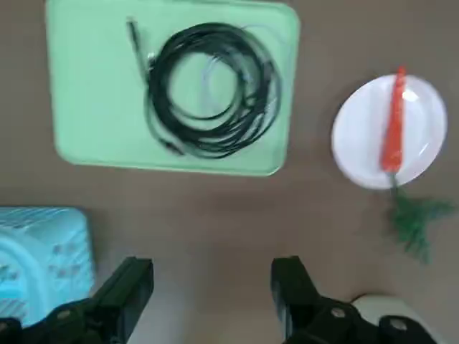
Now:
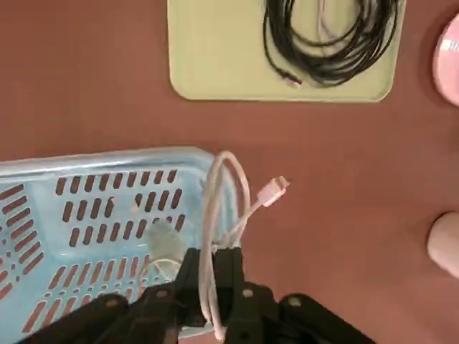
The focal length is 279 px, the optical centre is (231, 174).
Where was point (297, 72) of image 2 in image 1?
[181, 143]
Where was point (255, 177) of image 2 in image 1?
[143, 237]
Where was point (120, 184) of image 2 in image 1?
hidden
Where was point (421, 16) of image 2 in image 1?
[315, 93]
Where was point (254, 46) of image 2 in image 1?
[137, 119]
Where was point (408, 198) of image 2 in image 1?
[316, 274]
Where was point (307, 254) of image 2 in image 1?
[202, 317]
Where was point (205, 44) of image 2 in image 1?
[90, 116]
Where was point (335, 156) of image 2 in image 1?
[226, 225]
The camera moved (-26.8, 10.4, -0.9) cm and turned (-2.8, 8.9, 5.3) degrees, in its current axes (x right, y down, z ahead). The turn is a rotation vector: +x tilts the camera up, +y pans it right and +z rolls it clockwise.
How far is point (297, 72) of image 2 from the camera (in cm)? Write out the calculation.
Match in image 1: (181, 143)
Lens distortion: small
With the camera's turn undone = (181, 143) rotated by (2.8, -8.9, -5.3) degrees = (131, 135)
Disparity in x = 131 - 297 = -166 px
Pixels from centre = 131 - 231 = -100 px
Depth = (focal length * move right - pixels from centre * move ahead) / disparity = (279 * (-26.8) - (-100) * (-0.9)) / (-166) = (-7477.2 - 90) / (-166) = -7567.2 / (-166) = 45.6 cm
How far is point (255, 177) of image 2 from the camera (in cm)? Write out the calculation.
Match in image 1: (143, 237)
Lens distortion: small
With the camera's turn undone = (143, 237) rotated by (2.8, -8.9, -5.3) degrees = (100, 237)
Disparity in x = 100 - 255 = -155 px
Pixels from centre = 100 - 231 = -131 px
Depth = (focal length * move right - pixels from centre * move ahead) / disparity = (279 * (-26.8) - (-131) * (-0.9)) / (-155) = (-7477.2 - 117.9) / (-155) = -7595.1 / (-155) = 49.0 cm
